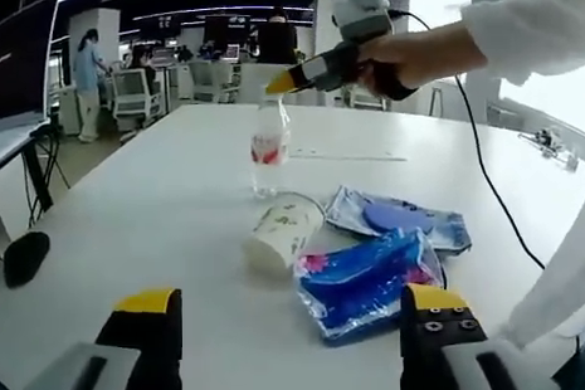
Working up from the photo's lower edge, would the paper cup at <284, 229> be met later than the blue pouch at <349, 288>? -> yes
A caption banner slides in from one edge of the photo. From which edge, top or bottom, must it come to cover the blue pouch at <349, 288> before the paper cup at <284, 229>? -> bottom
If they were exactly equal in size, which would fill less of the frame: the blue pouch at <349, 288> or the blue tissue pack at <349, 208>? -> the blue tissue pack
